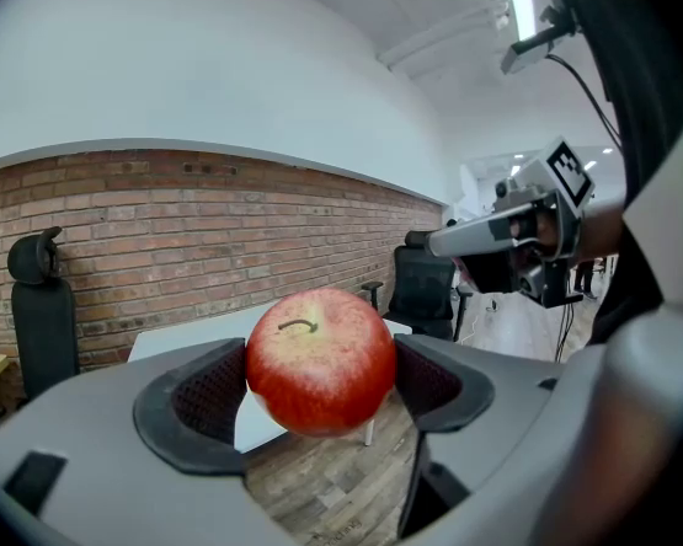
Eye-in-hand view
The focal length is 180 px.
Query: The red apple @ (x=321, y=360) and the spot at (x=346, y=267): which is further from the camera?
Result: The spot at (x=346, y=267).
